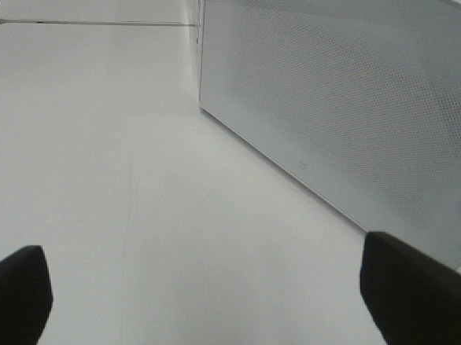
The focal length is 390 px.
**Lateral offset, tool tip to the microwave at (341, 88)?**
12.6 cm to the right

**Along the gripper's forward direction, how far do the fingertips have left to the microwave?**
25.9 cm

